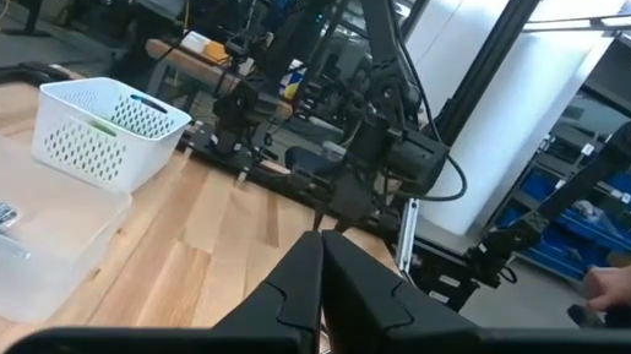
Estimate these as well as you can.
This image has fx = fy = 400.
which one closer to camera, pixel 192,272 or pixel 60,31?
pixel 192,272
i need the depth for pixel 477,38
4.2 m
Could you figure out which of pixel 413,217 and pixel 85,158 is farther away?
pixel 413,217
What depth does the camera see pixel 599,115 at?
4.5 m
